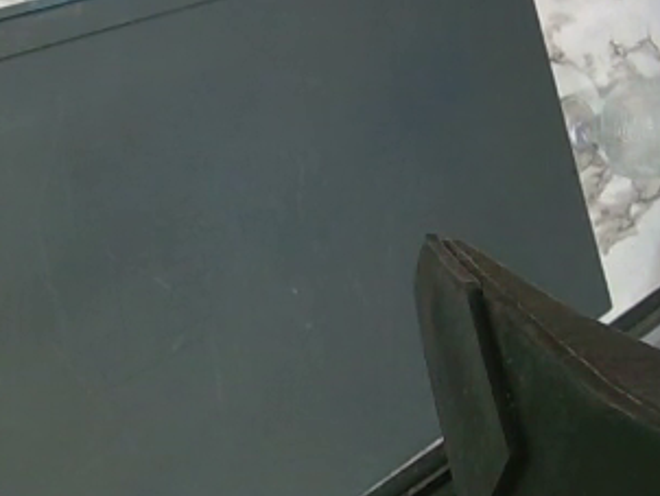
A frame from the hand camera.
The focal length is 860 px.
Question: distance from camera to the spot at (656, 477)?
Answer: 7.4cm

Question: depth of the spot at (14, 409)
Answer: 35.1cm

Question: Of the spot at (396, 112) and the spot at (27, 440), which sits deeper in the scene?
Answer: the spot at (396, 112)

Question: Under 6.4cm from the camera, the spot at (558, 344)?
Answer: no

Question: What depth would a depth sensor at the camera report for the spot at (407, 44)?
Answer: 48.4cm

